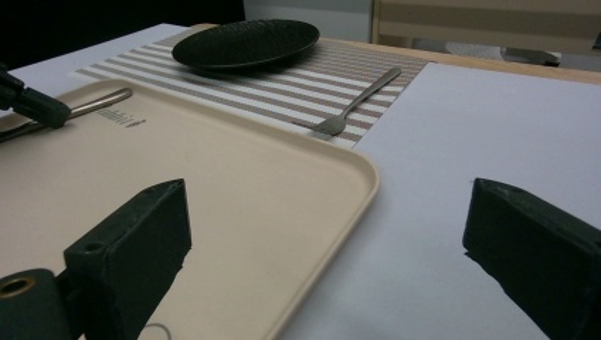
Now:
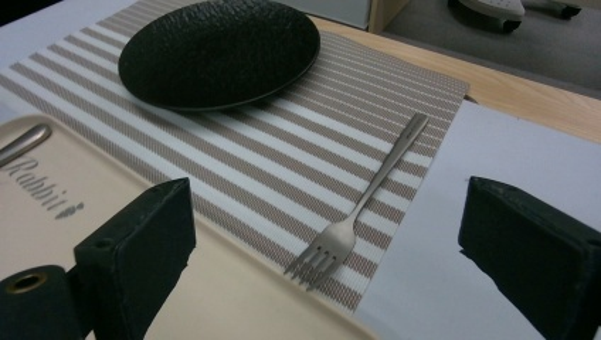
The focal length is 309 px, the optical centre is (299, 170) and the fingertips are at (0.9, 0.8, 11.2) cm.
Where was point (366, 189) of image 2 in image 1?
[351, 103]
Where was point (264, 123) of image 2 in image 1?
[277, 79]
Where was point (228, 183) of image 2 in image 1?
[251, 106]
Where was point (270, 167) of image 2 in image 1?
[281, 98]
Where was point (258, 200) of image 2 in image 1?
[273, 112]
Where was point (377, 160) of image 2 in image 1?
[361, 91]
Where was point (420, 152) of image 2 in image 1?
[394, 85]
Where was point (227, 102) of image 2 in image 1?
[247, 61]
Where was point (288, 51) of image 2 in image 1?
[295, 43]
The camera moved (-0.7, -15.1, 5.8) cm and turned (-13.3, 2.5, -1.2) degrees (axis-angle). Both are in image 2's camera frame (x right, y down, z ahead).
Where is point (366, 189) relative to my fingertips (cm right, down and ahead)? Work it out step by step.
Match in image 1: (351, 103)
Lens distortion: small
Corrected for the turn = (351, 103) rotated by (13.3, -2.5, 1.2) degrees = (343, 24)
Shift in y = 24 - 189 = -165 px
Pixels from centre = 24 - 170 = -146 px
Depth = (focal length * move down - pixels from centre * move ahead) / shift = (309 * (-15.1) - (-146) * 5.8) / (-165) = (-4665.9 - (-846.8)) / (-165) = -3819.1 / (-165) = 23.1 cm
Right of the camera = (x - centre x) * depth / focal length = (366 - 299) * 23.1 / 309 = 5.0 cm
Down from the camera = (y - centre y) * depth / focal length = (189 - 170) * 23.1 / 309 = 1.4 cm
Offset = (right, down, depth) - fingertips = (5.0, 1.4, 23.1) - (0.9, 0.8, 11.2) = (4.1, 0.6, 11.9) cm
Between the fingers? no
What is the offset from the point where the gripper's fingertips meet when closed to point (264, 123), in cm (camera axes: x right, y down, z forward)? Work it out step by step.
Match in image 1: (277, 79)
Lens distortion: small
Corrected for the turn = (277, 79) rotated by (13.3, -2.5, 1.2) degrees = (263, -8)
Shift in y = -8 - 123 = -131 px
Pixels from centre = -8 - 170 = -178 px
Depth = (focal length * move down - pixels from centre * move ahead) / shift = (309 * (-15.1) - (-178) * 5.8) / (-131) = (-4665.9 - (-1032.4)) / (-131) = -3633.5 / (-131) = 27.7 cm
Right of the camera = (x - centre x) * depth / focal length = (264 - 299) * 27.7 / 309 = -3.1 cm
Down from the camera = (y - centre y) * depth / focal length = (123 - 170) * 27.7 / 309 = -4.2 cm
Offset = (right, down, depth) - fingertips = (-3.1, -4.2, 27.7) - (0.9, 0.8, 11.2) = (-4.0, -5.0, 16.5) cm
Between the fingers? no
